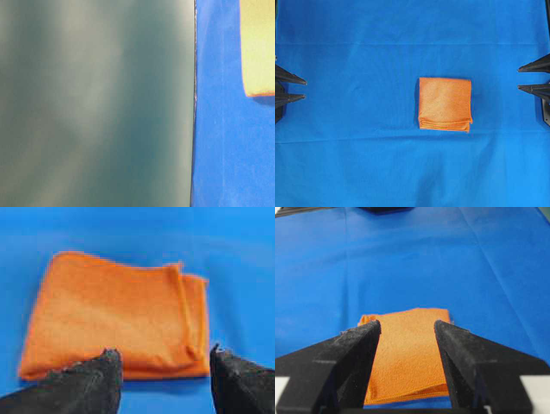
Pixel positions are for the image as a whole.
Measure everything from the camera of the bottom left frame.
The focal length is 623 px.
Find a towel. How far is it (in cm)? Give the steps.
Position in the image: (115, 315)
Edges: (30, 315), (208, 315)
Apparent size = 208 - 30 = 178 px
Physical size ≈ 15.4 cm
Distance = focal length · physical size / apparent size = 623 · 15.4 / 178 = 53.9 cm
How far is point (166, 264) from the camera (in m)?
0.64
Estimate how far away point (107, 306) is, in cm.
55.0
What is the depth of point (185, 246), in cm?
66.5
